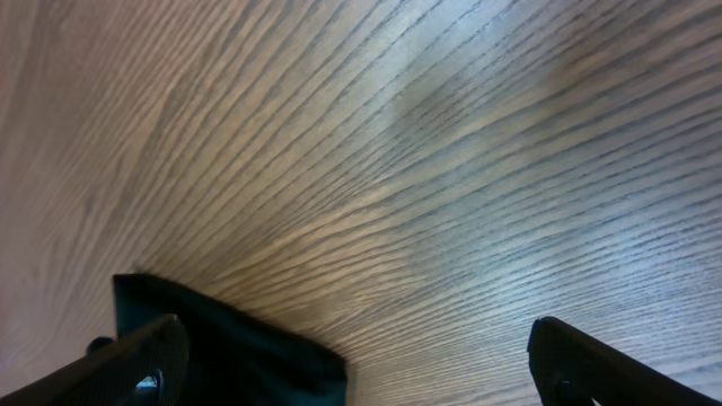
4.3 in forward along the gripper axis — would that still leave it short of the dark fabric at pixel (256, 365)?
yes
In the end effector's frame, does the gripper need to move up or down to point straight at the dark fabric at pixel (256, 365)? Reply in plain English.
For pointing at the dark fabric at pixel (256, 365), the required vertical shift in gripper coordinates is down.
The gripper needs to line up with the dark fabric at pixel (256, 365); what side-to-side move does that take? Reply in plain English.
The left-right offset of the dark fabric at pixel (256, 365) with respect to the end effector is 9.0 cm to the left.
